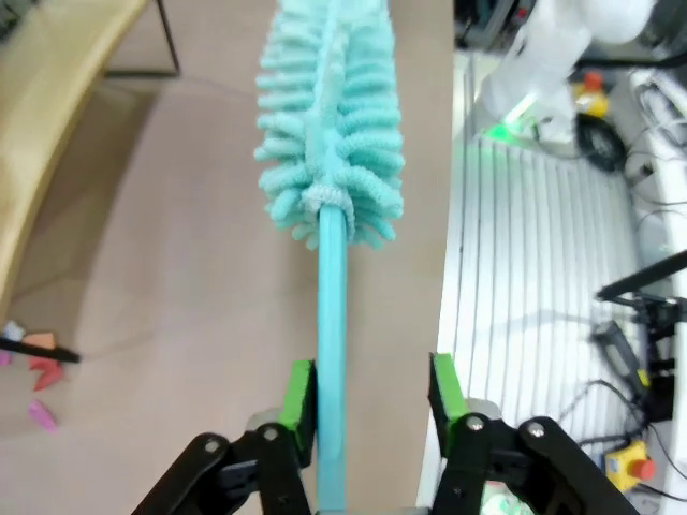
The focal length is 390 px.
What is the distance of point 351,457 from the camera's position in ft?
1.218

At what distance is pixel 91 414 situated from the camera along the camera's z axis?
0.343 metres

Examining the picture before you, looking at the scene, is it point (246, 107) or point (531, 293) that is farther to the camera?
point (531, 293)

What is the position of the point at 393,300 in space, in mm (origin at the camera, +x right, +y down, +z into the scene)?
(49, 40, 426)

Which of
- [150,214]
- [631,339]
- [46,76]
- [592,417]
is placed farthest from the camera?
[631,339]

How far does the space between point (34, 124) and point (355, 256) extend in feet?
1.204

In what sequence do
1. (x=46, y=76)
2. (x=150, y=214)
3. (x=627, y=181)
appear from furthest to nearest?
(x=627, y=181) → (x=150, y=214) → (x=46, y=76)

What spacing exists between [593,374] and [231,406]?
1.919 ft

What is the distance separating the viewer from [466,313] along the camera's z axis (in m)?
0.577

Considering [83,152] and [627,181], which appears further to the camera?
[627,181]

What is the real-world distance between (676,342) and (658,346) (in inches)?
2.21

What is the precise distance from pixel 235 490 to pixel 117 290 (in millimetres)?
375

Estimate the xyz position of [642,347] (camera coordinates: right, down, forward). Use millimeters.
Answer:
(576, 161, 599)

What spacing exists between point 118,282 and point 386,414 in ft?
1.086

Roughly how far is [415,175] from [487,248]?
220mm

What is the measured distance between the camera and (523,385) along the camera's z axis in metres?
0.552

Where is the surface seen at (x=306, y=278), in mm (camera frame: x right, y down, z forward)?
(-45, 15, 421)

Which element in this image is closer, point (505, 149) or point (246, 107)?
point (246, 107)

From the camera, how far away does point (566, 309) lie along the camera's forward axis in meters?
0.603

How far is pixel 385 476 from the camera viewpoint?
0.369 metres

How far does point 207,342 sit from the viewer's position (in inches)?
15.22

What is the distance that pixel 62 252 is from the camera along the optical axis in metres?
0.388

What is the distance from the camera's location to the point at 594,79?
0.658 m
